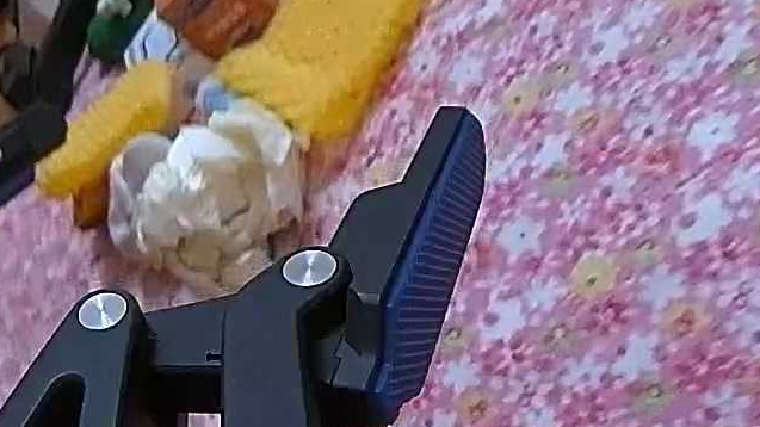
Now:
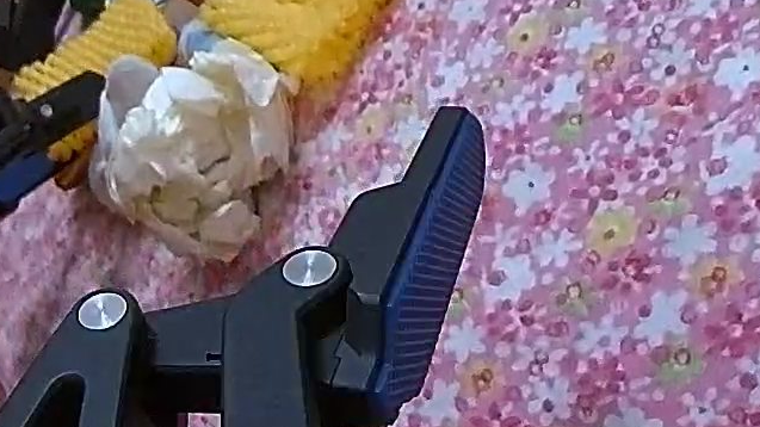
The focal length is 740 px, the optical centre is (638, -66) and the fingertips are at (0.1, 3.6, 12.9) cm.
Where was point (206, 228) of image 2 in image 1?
[228, 274]
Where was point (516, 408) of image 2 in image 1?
out of view
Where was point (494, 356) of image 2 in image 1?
[488, 388]
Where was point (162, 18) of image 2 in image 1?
[180, 72]
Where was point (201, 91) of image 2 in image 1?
[220, 150]
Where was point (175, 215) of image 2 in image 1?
[199, 263]
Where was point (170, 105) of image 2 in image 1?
[192, 163]
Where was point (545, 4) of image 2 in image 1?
[537, 68]
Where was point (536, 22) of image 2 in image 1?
[528, 85]
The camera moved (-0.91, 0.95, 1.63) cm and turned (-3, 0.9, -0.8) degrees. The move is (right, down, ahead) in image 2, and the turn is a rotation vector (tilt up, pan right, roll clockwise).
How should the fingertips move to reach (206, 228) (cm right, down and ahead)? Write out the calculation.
Same point in image 1: (228, 274)
Lens distortion: too large to triangulate
Depth ≈ 18.1 cm
Right of the camera ≈ -12.9 cm
Down from the camera ≈ 8.8 cm
From the fingertips = (right, down, depth) - fingertips = (-12.9, 8.8, 18.1) - (0.1, 3.6, 12.9) = (-13.0, 5.2, 5.2) cm
Would the fingertips close on that exact spot? no
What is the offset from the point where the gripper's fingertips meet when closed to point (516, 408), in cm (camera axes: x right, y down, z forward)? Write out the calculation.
Same point in image 1: out of view, so can't triangulate
Depth ≈ 13.8 cm
Right of the camera ≈ -2.7 cm
Down from the camera ≈ 10.5 cm
From the fingertips = (right, down, depth) - fingertips = (-2.7, 10.5, 13.8) - (0.1, 3.6, 12.9) = (-2.8, 6.9, 0.9) cm
Would the fingertips close on that exact spot? no
